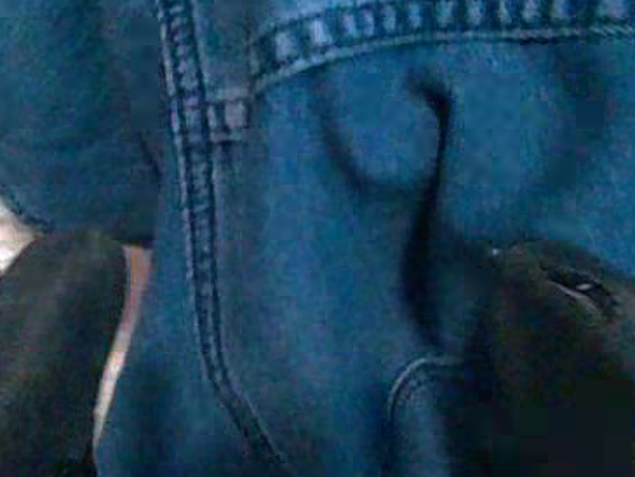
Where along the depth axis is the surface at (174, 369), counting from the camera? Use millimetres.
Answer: around 178 mm
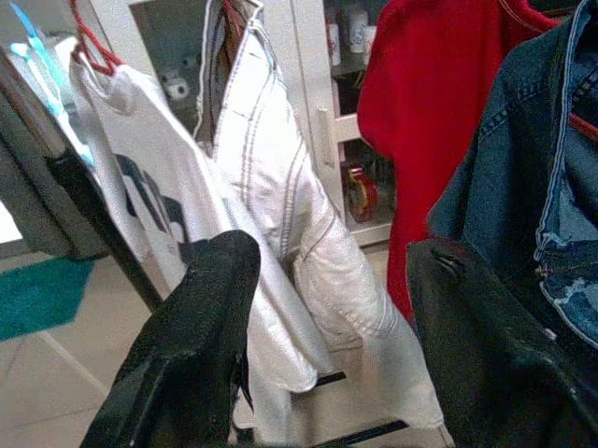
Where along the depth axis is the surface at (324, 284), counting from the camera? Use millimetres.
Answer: around 388 mm
